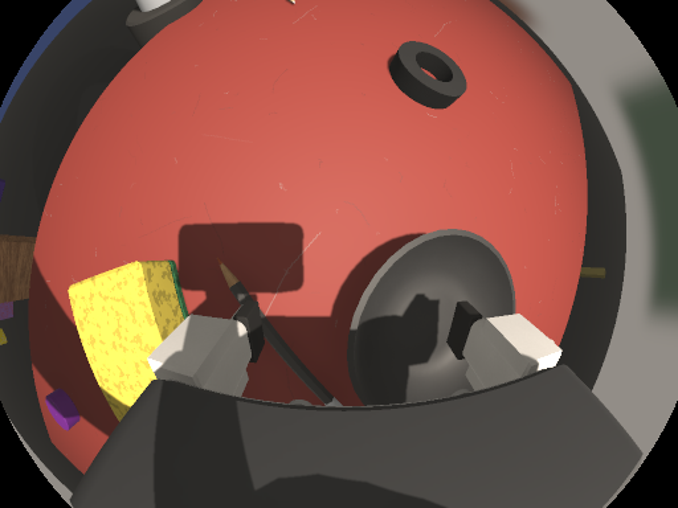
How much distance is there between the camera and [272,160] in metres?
0.116

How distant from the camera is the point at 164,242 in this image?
0.105m

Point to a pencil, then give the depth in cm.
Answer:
(280,343), 11.0 cm

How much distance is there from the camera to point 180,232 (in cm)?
10.7

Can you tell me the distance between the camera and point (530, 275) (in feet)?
0.504

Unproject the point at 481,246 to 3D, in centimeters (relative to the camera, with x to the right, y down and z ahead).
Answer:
(7.8, -0.4, 10.9)

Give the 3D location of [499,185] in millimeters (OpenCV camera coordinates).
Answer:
(128, -54, 146)

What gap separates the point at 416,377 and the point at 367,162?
0.135 metres

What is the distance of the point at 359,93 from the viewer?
126 mm

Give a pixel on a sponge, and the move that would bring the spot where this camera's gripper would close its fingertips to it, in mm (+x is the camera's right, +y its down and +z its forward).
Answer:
(127, 324), offset (-104, 0, -26)

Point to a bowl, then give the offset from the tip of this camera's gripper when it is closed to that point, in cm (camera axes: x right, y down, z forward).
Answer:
(423, 316), offset (4.1, 0.6, 3.3)

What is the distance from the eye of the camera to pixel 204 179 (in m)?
0.109

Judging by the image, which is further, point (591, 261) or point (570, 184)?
point (591, 261)

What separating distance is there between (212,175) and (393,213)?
0.106 m

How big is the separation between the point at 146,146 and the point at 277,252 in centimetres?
11.7

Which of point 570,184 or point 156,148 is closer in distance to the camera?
point 156,148

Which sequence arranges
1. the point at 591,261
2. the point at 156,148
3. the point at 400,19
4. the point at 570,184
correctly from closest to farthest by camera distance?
1. the point at 156,148
2. the point at 400,19
3. the point at 570,184
4. the point at 591,261

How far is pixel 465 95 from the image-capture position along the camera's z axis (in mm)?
143

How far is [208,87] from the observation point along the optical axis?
0.352ft

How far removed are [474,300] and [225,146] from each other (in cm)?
18.1
